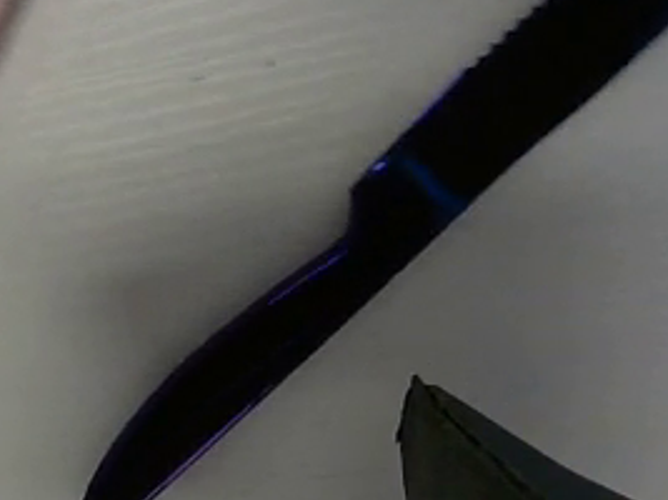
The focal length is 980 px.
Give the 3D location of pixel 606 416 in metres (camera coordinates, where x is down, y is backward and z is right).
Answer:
(0.034, -0.209, 0.055)

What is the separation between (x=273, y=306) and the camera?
201 millimetres

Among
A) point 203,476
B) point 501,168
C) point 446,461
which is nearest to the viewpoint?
point 446,461

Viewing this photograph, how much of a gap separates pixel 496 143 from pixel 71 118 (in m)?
0.081

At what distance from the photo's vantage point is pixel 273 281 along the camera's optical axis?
0.657ft

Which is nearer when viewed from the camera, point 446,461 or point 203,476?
point 446,461

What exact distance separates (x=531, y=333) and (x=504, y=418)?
0.020m

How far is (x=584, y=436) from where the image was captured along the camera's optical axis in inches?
8.30

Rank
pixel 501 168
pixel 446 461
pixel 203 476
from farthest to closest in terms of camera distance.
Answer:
pixel 203 476, pixel 501 168, pixel 446 461

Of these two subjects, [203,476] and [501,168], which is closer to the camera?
[501,168]

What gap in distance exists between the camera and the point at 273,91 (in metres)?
0.186

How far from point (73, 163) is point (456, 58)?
7.6cm

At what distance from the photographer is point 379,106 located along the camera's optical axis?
7.35 inches

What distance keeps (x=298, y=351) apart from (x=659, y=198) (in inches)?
2.92

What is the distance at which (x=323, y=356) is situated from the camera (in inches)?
8.12

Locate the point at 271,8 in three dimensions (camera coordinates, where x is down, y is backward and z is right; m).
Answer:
(-0.044, -0.181, -0.012)

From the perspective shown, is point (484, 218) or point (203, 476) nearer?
point (484, 218)

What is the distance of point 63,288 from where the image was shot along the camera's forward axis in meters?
0.203

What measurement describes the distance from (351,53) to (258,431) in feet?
0.274

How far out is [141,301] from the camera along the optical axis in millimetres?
203

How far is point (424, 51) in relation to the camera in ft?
0.600

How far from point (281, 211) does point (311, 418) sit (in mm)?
47

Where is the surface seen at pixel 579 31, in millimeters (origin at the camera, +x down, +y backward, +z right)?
(-38, -180, 42)
